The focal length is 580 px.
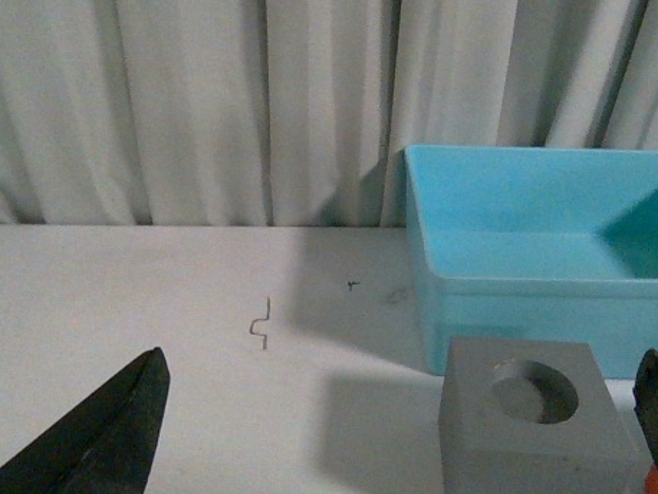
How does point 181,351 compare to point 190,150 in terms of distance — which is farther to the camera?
point 190,150

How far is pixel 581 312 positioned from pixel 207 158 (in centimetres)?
38.4

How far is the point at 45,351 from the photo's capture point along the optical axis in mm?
481

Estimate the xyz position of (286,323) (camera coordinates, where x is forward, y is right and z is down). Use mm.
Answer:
(510, -37, 68)

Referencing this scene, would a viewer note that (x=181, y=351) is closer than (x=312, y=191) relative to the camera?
Yes

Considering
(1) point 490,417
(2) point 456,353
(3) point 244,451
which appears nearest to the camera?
(1) point 490,417

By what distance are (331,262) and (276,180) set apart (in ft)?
0.347

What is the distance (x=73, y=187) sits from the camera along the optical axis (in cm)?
61.4

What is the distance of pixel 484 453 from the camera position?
11.84 inches

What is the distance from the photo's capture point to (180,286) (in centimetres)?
55.6

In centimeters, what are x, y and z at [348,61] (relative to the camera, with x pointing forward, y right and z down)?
(53.5, 1.8, -17.5)

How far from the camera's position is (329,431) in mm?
412

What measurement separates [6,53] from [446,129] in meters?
0.420

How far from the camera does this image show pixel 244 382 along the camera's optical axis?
45.2 cm

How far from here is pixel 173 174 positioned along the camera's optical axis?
1.991ft

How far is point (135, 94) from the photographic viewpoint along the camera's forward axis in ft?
1.799

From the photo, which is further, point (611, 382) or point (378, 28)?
point (378, 28)

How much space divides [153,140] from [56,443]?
0.541m

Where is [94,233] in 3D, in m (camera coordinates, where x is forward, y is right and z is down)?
(0.637, -0.260, -0.015)

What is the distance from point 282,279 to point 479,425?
0.954ft

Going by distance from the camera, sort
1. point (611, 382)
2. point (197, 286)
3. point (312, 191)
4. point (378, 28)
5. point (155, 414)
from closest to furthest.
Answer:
point (155, 414) → point (611, 382) → point (378, 28) → point (197, 286) → point (312, 191)

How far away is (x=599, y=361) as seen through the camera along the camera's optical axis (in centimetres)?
43.8
